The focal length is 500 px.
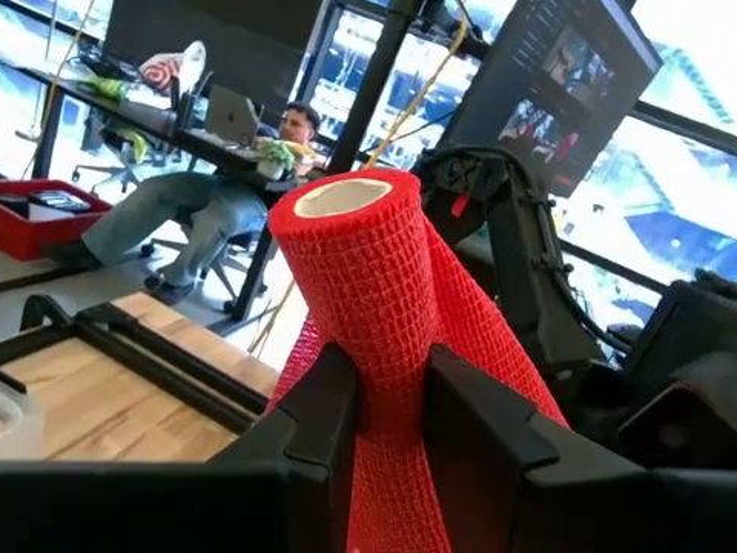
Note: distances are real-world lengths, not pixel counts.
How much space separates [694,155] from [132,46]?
3.481m

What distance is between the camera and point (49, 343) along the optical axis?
61.8 centimetres

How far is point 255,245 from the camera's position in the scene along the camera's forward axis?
2.419 meters

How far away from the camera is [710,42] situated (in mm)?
2677

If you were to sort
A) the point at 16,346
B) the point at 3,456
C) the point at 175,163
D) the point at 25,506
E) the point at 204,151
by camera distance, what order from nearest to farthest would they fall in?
the point at 25,506 → the point at 3,456 → the point at 16,346 → the point at 204,151 → the point at 175,163

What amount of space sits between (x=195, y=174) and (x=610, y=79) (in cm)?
180.6

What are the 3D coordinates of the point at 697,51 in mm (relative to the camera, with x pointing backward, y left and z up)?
(-2696, -1688, 1160)

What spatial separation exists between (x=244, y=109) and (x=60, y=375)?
5.889 ft

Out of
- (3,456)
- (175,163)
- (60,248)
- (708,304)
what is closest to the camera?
(708,304)

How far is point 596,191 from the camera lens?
2.910 metres

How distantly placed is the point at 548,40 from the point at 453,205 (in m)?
0.578

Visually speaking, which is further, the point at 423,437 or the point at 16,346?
the point at 16,346

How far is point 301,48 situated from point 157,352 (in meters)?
2.847

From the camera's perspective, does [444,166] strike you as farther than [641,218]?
No

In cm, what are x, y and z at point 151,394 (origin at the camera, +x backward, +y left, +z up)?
(-61.8, 28.1, -15.2)

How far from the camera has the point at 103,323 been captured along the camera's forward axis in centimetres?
68.1

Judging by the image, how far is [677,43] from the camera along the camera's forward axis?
2.711 metres

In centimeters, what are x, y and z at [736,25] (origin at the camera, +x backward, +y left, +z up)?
(-264.1, -183.2, 125.7)

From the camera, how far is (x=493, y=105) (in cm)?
86.3

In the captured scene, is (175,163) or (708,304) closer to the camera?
(708,304)

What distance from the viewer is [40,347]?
60.3 cm

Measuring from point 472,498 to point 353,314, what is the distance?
0.036m

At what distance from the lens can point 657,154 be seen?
2.810m
